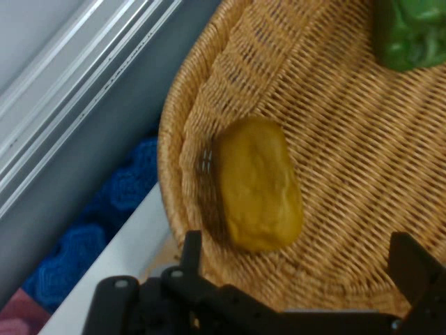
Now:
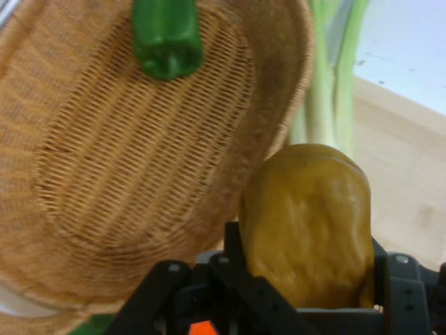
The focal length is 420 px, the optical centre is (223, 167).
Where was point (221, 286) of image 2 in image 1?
on the gripper
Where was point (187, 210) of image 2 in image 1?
[437, 244]
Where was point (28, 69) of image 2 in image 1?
[242, 47]
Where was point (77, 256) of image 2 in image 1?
[293, 291]
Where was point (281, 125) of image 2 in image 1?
out of view
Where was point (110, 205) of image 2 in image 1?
[333, 227]
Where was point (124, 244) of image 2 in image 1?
[355, 281]
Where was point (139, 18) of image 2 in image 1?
out of view
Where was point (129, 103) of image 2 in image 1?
[354, 98]
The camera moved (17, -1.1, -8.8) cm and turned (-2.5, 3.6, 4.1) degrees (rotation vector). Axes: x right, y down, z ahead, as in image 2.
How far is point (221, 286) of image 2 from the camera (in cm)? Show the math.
Same point in image 1: it moves with the camera, so can't triangulate
Depth by eye ≈ 12.1 cm
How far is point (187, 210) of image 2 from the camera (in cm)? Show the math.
Same point in image 1: (437, 244)
Lens distortion: small
Corrected for the turn = (437, 244) rotated by (2.5, -3.6, -4.1) degrees = (408, 209)
Shift in x = 408 − 187 = 221 px
Pixels from centre = 408 − 223 = 185 px
Depth = (focal length × move right − pixels from centre × move ahead) ÷ shift = (420 × 17 − 185 × (-8.8)) ÷ 221 = (7140 − (-1628)) ÷ 221 = 8768 ÷ 221 = 39.7 cm
